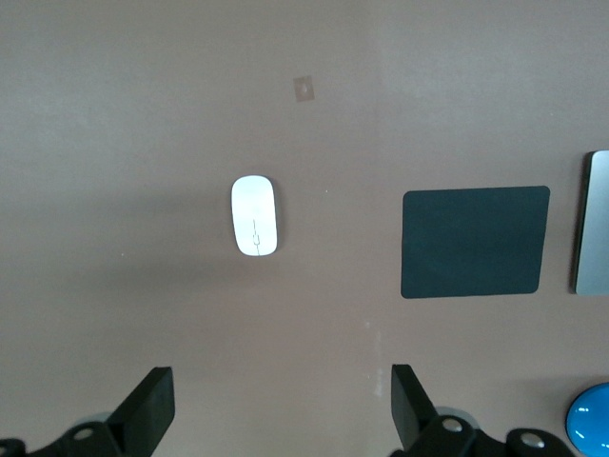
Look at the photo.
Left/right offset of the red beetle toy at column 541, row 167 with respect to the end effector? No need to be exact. I can't spot any red beetle toy.
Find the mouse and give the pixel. column 255, row 217
